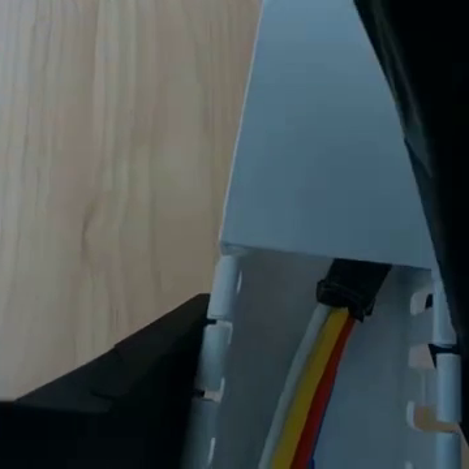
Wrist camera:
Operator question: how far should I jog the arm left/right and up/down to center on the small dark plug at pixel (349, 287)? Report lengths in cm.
right by 0.6 centimetres, then up by 0.5 centimetres
